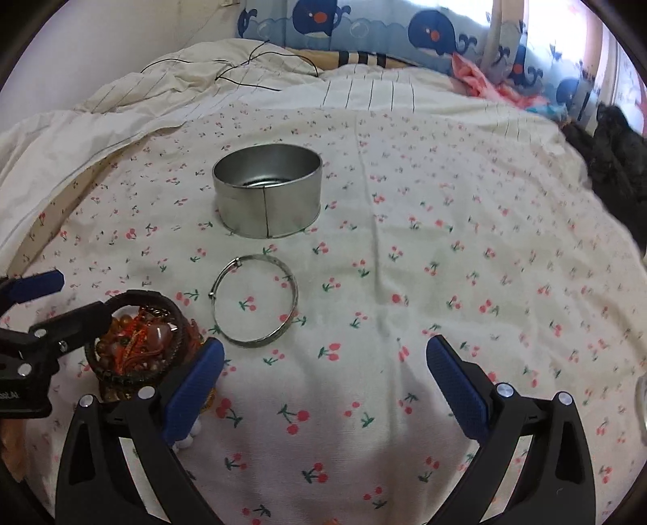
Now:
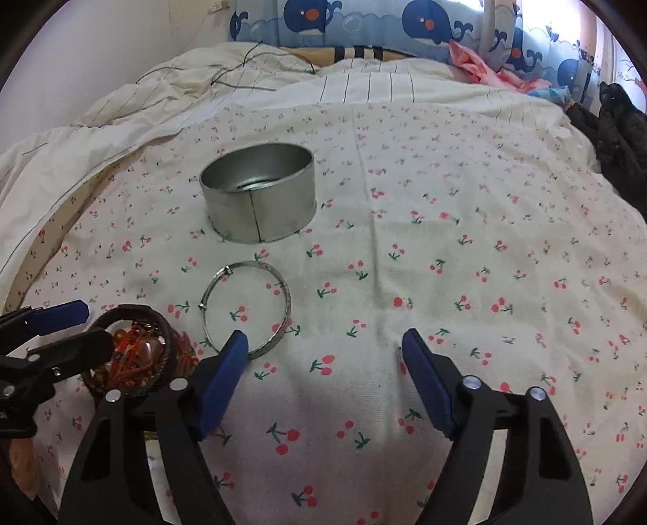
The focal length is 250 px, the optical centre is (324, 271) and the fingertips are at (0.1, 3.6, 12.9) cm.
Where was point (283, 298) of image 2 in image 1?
[290, 291]
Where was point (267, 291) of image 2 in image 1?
[275, 284]
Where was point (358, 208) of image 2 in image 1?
[360, 211]
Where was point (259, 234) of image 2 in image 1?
[267, 230]
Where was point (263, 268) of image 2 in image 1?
[271, 262]
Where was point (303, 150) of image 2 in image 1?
[310, 152]
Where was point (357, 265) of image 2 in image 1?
[359, 264]
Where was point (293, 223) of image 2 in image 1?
[299, 221]
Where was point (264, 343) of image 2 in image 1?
[273, 331]
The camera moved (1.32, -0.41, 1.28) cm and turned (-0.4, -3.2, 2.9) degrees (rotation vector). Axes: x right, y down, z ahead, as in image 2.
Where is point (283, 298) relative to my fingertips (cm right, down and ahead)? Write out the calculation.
Match in image 1: (290, 291)
Lens distortion: small
Without the rotation = (290, 291) rotated by (0.4, 3.2, -2.9) degrees = (305, 290)
Shift in x = 305 - 283 = 22 px
Pixels from centre = 305 - 324 = -19 px
Depth = (focal length · move right - pixels from centre · move ahead) / shift = (250 · 1.32 - (-19) · 1.28) / 22 = (330 - (-24.32)) / 22 = 354.32 / 22 = 16.1 cm
Right of the camera = (x - centre x) · depth / focal length = (283 - 324) · 16.1 / 250 = -2.6 cm
Down from the camera = (y - centre y) · depth / focal length = (298 - 271) · 16.1 / 250 = 1.7 cm
From the fingertips = (right, down, depth) - fingertips = (-2.6, 1.7, 16.1) - (0.1, 3.6, 12.9) = (-2.7, -1.9, 3.2) cm
Is that point where the fingertips would close? no
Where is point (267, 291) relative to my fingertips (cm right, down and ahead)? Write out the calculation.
Match in image 1: (275, 284)
Lens distortion: small
Without the rotation = (275, 284) rotated by (0.4, 3.2, -2.9) degrees = (290, 284)
Shift in x = 290 - 267 = 23 px
Pixels from centre = 290 - 324 = -34 px
Depth = (focal length · move right - pixels from centre · move ahead) / shift = (250 · 1.32 - (-34) · 1.28) / 23 = (330 - (-43.52)) / 23 = 373.52 / 23 = 16.2 cm
Right of the camera = (x - centre x) · depth / focal length = (267 - 324) · 16.2 / 250 = -3.7 cm
Down from the camera = (y - centre y) · depth / focal length = (291 - 271) · 16.2 / 250 = 1.3 cm
From the fingertips = (right, down, depth) - fingertips = (-3.7, 1.3, 16.2) - (0.1, 3.6, 12.9) = (-3.8, -2.3, 3.3) cm
Is that point where the fingertips would close? no
